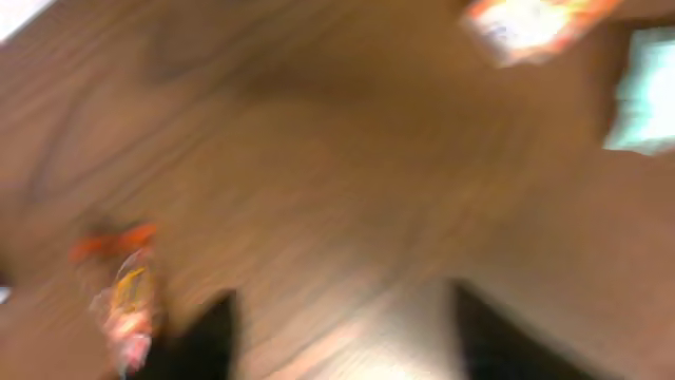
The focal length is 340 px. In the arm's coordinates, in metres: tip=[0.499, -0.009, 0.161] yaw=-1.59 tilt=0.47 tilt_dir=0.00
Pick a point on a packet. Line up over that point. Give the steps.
Packet: at (126, 296)
Where the gripper would land: (336, 243)
Error right in the picture ≈ -0.161 m
Error up in the picture ≈ -0.042 m
Picture right, in the arm's axes = (cos(yaw), sin(yaw)) = (cos(-1.59), sin(-1.59)) = (-0.019, -1.000)
Picture up, in the arm's axes = (-sin(yaw), cos(yaw)) = (1.000, -0.019)
Move = error right * picture right + error up * picture up = -0.161 * (-0.019, -1.000) + (-0.042) * (1.000, -0.019) = (-0.039, 0.162) m
Target = tip + move = (0.499, -0.009) + (-0.039, 0.162) = (0.460, 0.153) m
Length of the move = sqrt((-0.039)^2 + 0.162^2) = 0.167 m
Lined up already (within 0.02 m)? 0.167 >= 0.02, so no
